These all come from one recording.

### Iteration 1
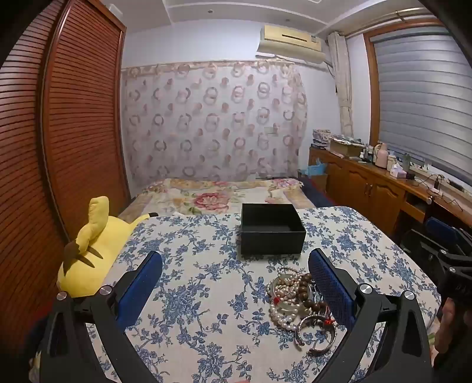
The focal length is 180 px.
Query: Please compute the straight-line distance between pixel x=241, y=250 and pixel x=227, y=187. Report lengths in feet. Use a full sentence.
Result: A string stretched from pixel x=241, y=250 to pixel x=227, y=187 would measure 3.8 feet.
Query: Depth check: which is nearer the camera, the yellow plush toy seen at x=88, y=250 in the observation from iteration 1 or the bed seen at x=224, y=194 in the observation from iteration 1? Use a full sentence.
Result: In the depth comparison of the yellow plush toy seen at x=88, y=250 in the observation from iteration 1 and the bed seen at x=224, y=194 in the observation from iteration 1, the closer one is the yellow plush toy.

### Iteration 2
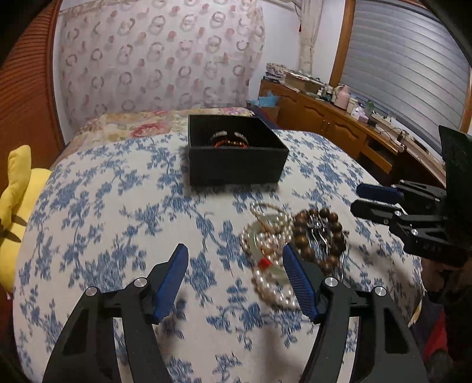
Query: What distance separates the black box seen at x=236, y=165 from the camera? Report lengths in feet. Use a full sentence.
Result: The camera sees the black box seen at x=236, y=165 at a depth of 0.7 feet.
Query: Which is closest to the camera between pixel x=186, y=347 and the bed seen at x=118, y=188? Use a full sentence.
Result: For pixel x=186, y=347 versus the bed seen at x=118, y=188, closer to the camera is pixel x=186, y=347.
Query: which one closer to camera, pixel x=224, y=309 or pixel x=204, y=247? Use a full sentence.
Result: Checking pixel x=224, y=309 against pixel x=204, y=247, the one with less depth is pixel x=224, y=309.
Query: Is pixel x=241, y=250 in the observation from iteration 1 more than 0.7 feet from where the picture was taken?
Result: yep

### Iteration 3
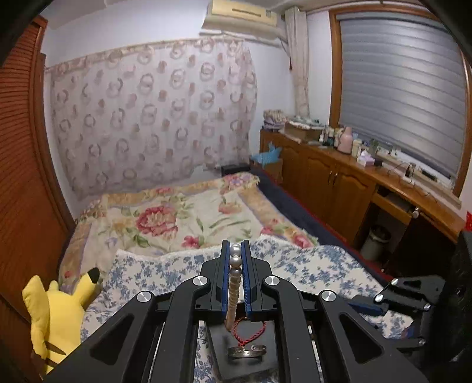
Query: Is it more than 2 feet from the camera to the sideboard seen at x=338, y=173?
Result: yep
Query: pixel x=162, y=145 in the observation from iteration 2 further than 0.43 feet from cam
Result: yep
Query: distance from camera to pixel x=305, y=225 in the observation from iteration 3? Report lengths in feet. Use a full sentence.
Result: The image puts pixel x=305, y=225 in the observation from iteration 3 at a depth of 3.2 feet.

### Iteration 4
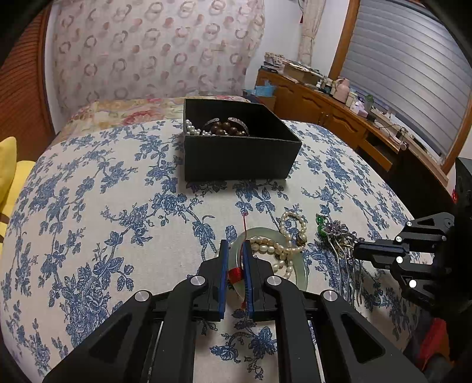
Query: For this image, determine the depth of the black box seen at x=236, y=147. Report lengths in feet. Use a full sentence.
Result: Measured from the camera, the black box seen at x=236, y=147 is 0.6 feet away.
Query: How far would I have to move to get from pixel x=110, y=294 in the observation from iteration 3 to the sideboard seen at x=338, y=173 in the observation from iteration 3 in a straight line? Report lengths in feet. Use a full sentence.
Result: The actual distance between pixel x=110, y=294 in the observation from iteration 3 and the sideboard seen at x=338, y=173 in the observation from iteration 3 is close to 5.3 feet.
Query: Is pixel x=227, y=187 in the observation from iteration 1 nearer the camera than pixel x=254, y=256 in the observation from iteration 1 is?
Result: nope
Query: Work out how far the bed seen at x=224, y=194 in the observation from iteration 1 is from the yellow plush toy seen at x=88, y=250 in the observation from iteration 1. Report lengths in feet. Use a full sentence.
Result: distance from the bed seen at x=224, y=194 in the observation from iteration 1 to the yellow plush toy seen at x=88, y=250 in the observation from iteration 1 is roughly 3.4 feet
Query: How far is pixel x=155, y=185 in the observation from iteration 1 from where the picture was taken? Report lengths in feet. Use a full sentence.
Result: Seen from the camera, pixel x=155, y=185 in the observation from iteration 1 lies at a depth of 4.6 feet.
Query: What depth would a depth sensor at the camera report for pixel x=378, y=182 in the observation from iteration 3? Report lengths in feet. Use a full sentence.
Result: The z-distance from the camera to pixel x=378, y=182 in the observation from iteration 3 is 3.2 feet.
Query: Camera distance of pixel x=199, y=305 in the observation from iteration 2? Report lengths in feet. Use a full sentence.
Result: The distance between the lens and pixel x=199, y=305 in the observation from iteration 2 is 0.4 feet.
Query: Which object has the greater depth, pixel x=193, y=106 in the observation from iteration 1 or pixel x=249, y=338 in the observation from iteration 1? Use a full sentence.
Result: When pixel x=193, y=106 in the observation from iteration 1 and pixel x=249, y=338 in the observation from iteration 1 are compared by camera distance, the farther is pixel x=193, y=106 in the observation from iteration 1.
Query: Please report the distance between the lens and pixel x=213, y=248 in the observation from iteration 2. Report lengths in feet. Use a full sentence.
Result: Looking through the camera, pixel x=213, y=248 in the observation from iteration 2 is about 0.6 feet away.
